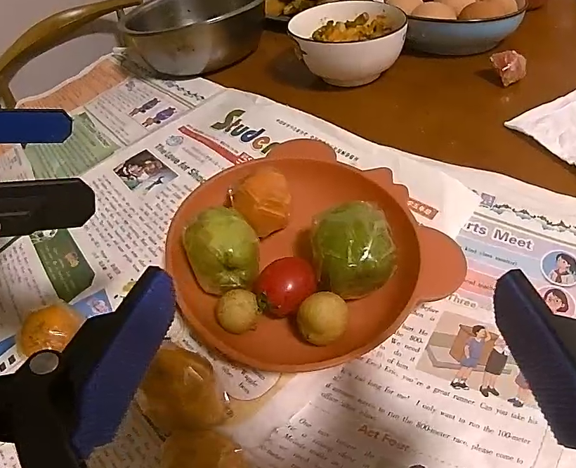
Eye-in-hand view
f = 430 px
Work out how far the orange-brown plate at 371,318 is from the surface at 235,74.
around 33.1 cm
Work out how far the surface at 308,321 is from the surface at 363,377.
around 4.0 cm
Work out how far the surface at 563,235 is from the surface at 15,254.
around 39.9 cm
Work out how far the surface at 195,115 is from the surface at 385,44.
around 18.8 cm
From the camera, how far is the orange-brown plate at 371,318?
around 21.7 cm
Could you estimate how far the surface at 363,377 is from the camera?
around 20.3 cm
Tell me if the surface at 195,115 is nearer to the camera than 86 cm. (Y/N)
Y
